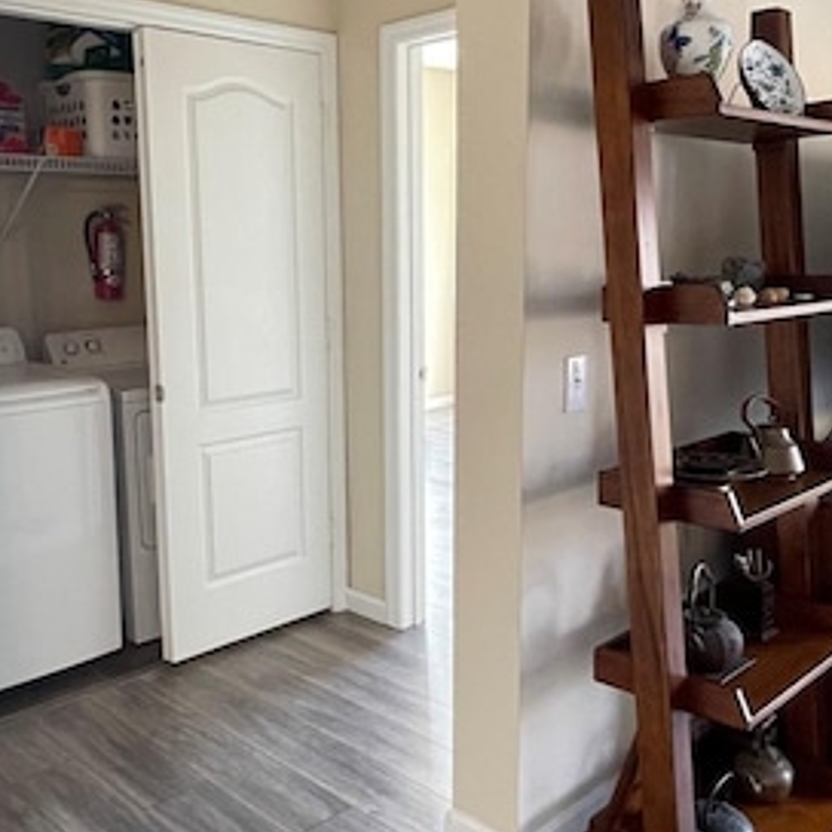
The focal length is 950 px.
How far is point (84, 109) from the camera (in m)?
3.172
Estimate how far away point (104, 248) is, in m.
3.471
